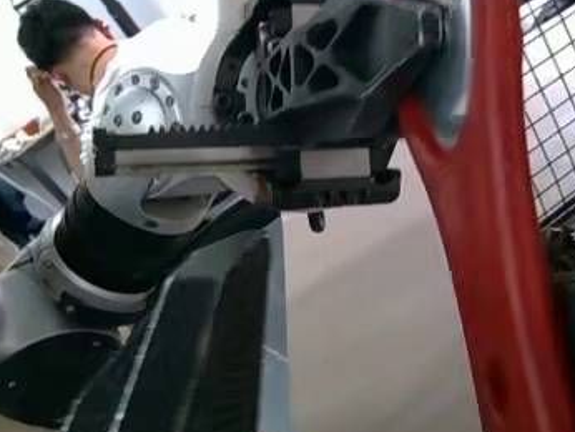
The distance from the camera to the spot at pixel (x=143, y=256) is 30.9 cm.
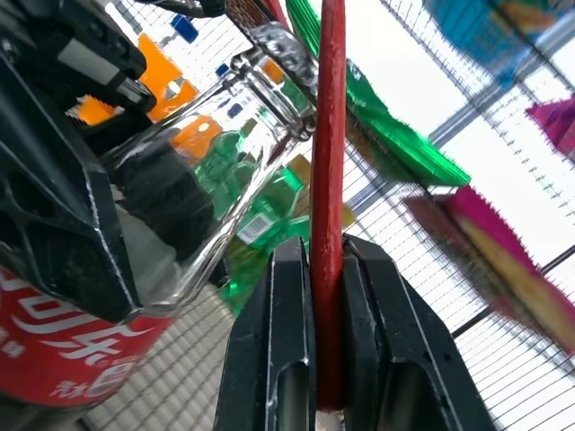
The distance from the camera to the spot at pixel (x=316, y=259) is 7.2 cm.
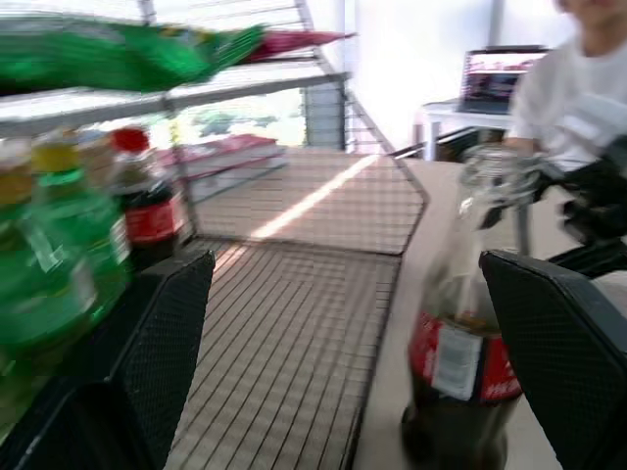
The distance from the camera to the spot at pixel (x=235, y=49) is 18.9 cm.
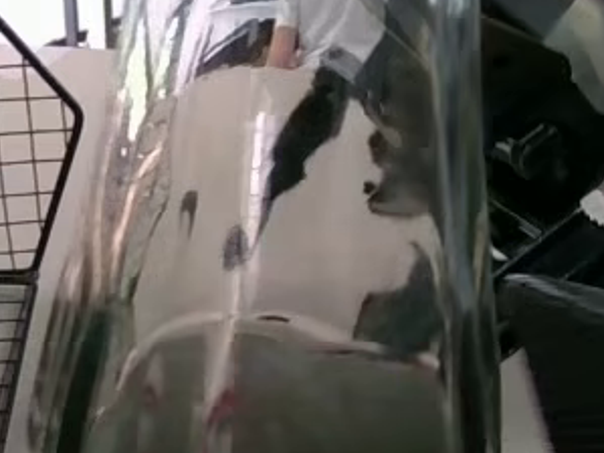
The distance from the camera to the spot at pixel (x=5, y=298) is 31.6 cm.
